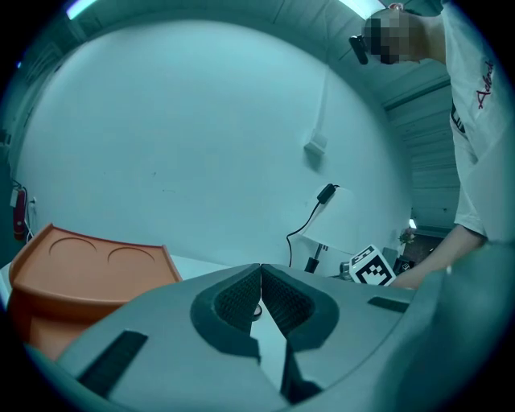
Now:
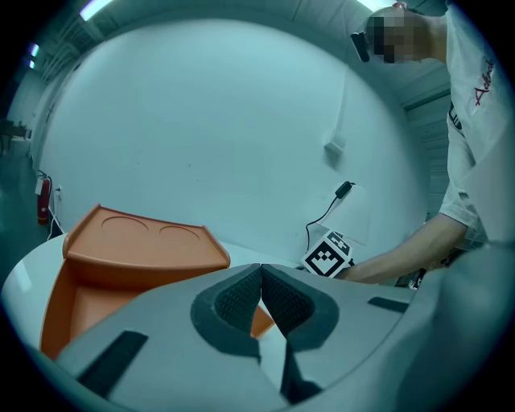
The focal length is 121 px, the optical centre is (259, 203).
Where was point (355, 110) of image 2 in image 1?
[335, 110]
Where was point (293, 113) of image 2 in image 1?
[269, 113]
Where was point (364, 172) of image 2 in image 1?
[347, 173]
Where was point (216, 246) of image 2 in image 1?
[174, 271]
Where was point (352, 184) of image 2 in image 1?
[335, 187]
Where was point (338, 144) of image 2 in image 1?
[319, 144]
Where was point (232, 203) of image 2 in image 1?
[202, 214]
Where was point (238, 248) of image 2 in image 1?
[212, 264]
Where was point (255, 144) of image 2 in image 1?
[226, 147]
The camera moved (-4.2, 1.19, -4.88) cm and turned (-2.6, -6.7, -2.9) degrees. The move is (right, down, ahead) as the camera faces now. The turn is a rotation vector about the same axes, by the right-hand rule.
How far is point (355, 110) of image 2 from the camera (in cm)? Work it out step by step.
Same point in image 1: (335, 110)
Lens distortion: too large to triangulate
Depth: about 51.4 cm
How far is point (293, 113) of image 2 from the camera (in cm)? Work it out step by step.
Same point in image 1: (269, 113)
Lens distortion: too large to triangulate
Depth: about 46.3 cm
